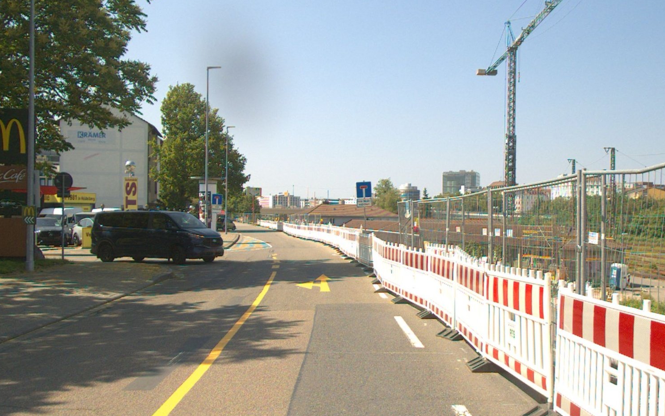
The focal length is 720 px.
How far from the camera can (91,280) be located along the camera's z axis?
18955 millimetres

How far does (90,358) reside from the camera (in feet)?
28.9

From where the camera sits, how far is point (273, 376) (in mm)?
7311

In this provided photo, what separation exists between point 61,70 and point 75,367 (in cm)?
1868

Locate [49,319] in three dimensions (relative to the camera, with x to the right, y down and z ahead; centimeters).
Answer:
(-475, 179, 1236)

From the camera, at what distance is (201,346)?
938 cm

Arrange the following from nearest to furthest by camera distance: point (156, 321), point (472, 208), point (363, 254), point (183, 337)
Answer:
point (183, 337) < point (472, 208) < point (156, 321) < point (363, 254)

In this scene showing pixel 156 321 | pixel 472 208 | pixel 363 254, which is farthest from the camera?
pixel 363 254

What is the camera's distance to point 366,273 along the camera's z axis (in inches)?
867

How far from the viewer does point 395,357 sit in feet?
27.5

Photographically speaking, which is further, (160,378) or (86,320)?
(86,320)

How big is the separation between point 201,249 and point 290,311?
569 inches

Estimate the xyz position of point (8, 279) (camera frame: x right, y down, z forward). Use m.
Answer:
(-8.26, 1.74, 18.84)

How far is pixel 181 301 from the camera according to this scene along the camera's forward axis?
15.6m

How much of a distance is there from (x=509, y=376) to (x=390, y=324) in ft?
12.8

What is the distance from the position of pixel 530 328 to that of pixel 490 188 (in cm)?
372

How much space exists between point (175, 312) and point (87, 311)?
1663 mm

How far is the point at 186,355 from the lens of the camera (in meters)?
8.65

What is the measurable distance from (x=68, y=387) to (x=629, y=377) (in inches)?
208

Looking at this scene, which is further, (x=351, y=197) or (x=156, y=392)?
(x=351, y=197)

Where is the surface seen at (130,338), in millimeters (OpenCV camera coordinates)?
(-2836, 1750, 10296)

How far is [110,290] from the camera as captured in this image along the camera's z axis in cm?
1724
